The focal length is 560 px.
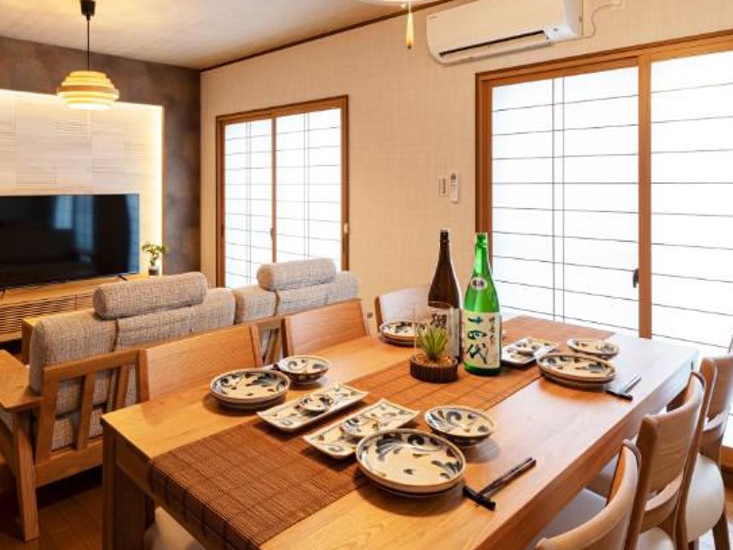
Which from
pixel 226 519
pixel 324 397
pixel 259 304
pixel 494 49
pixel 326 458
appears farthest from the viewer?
pixel 494 49

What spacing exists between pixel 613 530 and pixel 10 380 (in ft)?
7.61

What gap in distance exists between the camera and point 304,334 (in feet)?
6.92

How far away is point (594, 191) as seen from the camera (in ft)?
11.1

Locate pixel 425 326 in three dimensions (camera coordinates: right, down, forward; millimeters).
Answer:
(176, 156, 1923)

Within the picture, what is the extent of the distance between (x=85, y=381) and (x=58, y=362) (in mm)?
162

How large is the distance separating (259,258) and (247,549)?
464cm

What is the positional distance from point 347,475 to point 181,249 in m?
5.03

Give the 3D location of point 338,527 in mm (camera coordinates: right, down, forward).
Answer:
(-62, 442, 1074)

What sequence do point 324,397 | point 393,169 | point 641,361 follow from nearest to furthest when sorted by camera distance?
point 324,397 → point 641,361 → point 393,169

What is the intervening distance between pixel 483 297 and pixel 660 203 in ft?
5.72

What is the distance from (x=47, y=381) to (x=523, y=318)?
1.98m

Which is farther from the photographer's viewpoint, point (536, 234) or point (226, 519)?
point (536, 234)

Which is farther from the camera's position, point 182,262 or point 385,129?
point 182,262

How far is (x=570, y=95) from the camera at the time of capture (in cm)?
337

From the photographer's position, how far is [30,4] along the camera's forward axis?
345 centimetres

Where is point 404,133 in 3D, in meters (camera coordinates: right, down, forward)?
(0.25, -1.03, 4.04)

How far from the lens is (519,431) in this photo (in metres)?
1.52

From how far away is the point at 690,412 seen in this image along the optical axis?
1350mm

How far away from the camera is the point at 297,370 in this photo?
67.2 inches

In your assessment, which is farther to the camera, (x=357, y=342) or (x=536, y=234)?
(x=536, y=234)

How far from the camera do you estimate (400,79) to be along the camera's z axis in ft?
13.1

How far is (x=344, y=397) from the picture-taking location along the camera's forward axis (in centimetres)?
158
